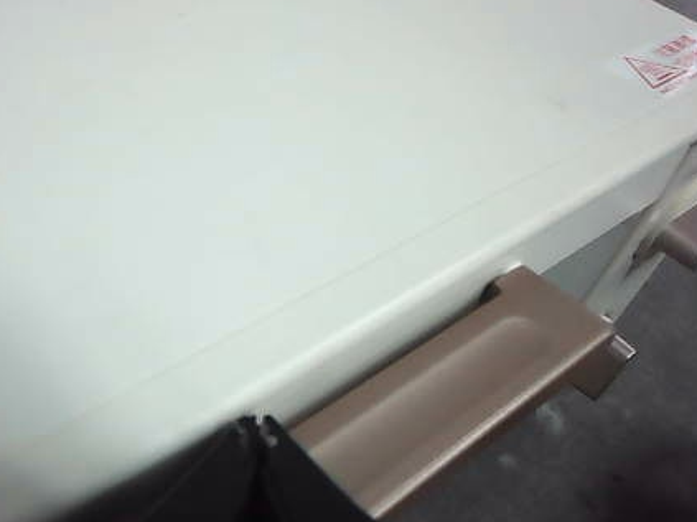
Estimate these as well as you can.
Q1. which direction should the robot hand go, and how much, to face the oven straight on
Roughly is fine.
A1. left by 3 cm; up by 4 cm

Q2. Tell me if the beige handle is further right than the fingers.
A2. yes

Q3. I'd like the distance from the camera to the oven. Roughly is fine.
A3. 19 cm

